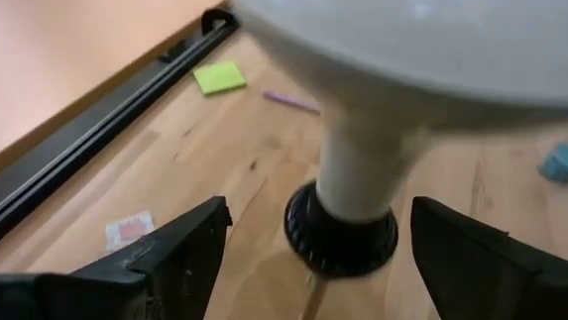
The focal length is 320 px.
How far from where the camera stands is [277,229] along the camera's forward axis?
374 mm

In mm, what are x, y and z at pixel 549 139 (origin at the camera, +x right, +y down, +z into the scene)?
(416, -33, 489)

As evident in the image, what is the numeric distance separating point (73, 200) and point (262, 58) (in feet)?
1.279

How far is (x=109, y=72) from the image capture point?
1.959 ft

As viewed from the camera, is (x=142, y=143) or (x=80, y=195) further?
(x=142, y=143)

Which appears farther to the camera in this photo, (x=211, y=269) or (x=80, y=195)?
(x=80, y=195)

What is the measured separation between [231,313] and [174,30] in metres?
0.622

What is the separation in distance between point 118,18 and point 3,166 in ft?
1.416

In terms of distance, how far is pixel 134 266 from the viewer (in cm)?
6.2

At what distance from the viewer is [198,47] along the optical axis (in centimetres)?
60.8

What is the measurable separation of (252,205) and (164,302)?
1.091ft

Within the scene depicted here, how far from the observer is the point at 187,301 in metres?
0.075

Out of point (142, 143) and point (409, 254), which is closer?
point (409, 254)

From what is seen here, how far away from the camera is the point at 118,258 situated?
66 millimetres

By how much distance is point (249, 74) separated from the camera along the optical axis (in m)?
0.575

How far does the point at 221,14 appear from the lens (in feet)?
2.160

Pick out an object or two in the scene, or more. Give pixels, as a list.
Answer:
- black socket (340, 235)

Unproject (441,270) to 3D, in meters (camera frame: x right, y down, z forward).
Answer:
(0.042, 0.029, 0.084)
